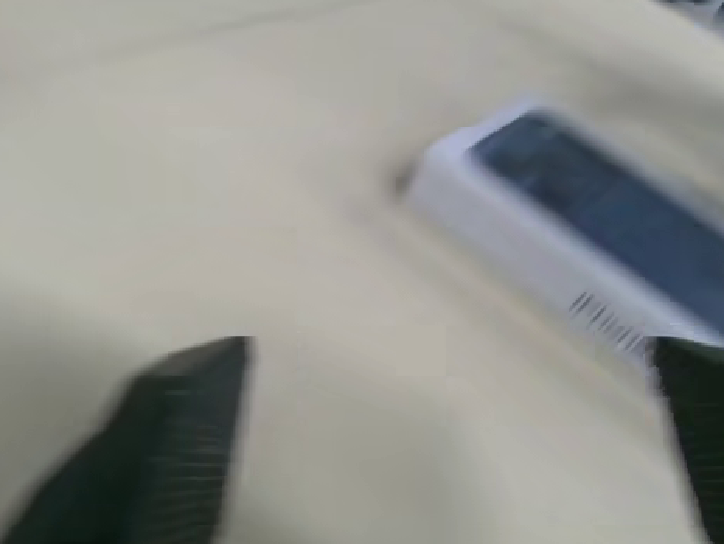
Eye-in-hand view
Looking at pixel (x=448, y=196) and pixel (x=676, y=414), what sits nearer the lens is pixel (x=676, y=414).
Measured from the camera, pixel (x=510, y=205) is 21.6 centimeters away.
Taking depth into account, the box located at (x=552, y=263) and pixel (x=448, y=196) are 4.5 centimeters apart.
